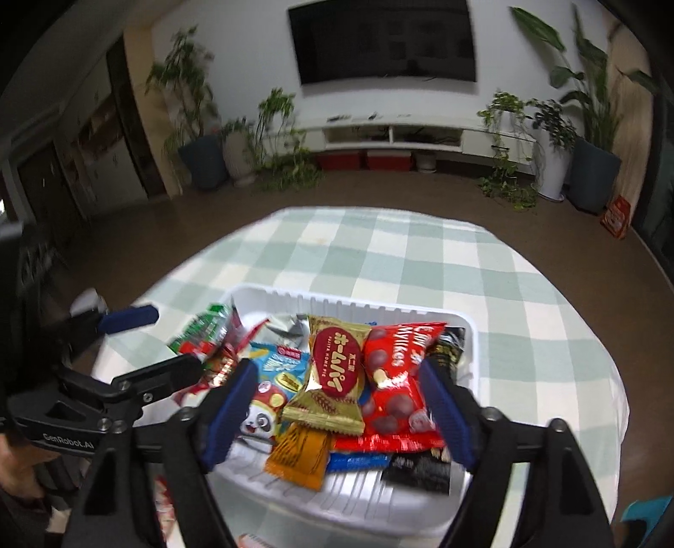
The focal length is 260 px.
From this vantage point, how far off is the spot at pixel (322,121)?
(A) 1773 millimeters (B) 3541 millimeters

(A) 1773 millimeters

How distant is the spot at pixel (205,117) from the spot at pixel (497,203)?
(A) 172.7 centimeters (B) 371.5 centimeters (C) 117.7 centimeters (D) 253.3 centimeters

(D) 253.3 centimeters

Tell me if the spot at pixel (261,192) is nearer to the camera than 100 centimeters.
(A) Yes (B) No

(B) No

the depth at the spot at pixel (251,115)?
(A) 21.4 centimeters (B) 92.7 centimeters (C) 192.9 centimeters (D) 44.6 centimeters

(C) 192.9 centimeters

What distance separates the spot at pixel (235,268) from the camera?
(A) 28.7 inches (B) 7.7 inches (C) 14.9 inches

(C) 14.9 inches

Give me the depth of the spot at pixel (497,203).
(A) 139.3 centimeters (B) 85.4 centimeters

(A) 139.3 centimeters

